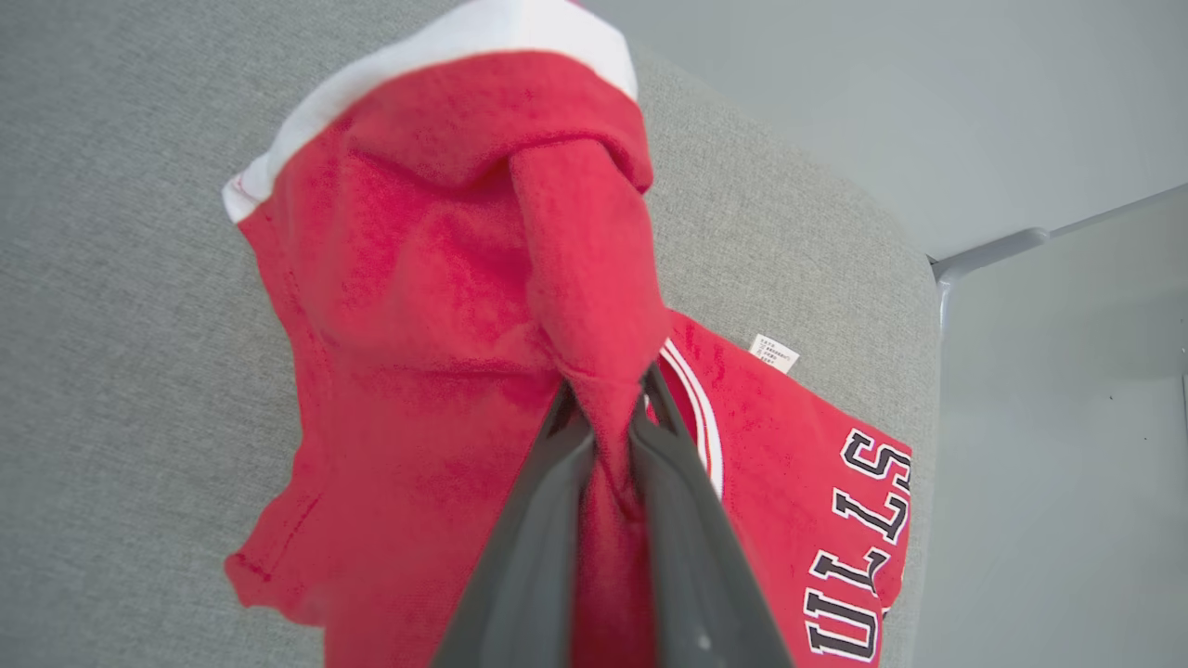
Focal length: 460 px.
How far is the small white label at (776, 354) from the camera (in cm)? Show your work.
True size ≈ 2.5 cm
Edge pixels: (753, 341), (793, 364)
Size in pixels = √((793 - 753)² + (364 - 341)²) = 46 px
Distance from the camera = focal length · true size / size in pixels = 460 · 2.5 / 46 = 25.0 cm
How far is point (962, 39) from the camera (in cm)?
47.9
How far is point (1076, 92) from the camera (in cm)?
48.4
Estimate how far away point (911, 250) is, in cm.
37.3
